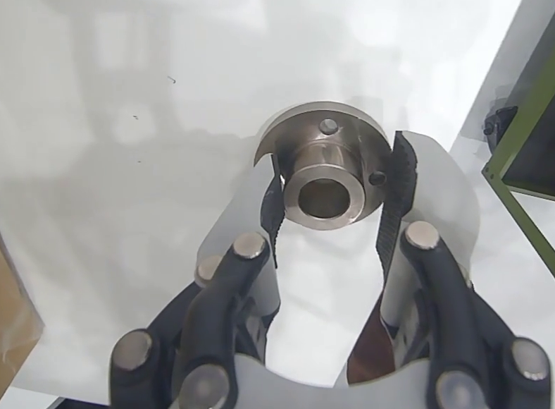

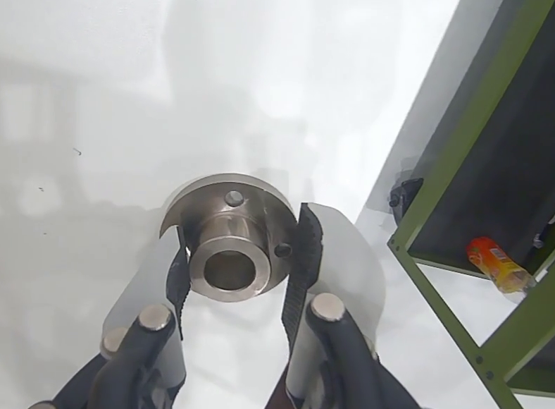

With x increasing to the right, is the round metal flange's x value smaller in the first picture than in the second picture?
no
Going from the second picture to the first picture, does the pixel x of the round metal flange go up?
yes
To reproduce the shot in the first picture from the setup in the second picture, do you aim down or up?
down
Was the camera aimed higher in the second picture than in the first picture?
yes
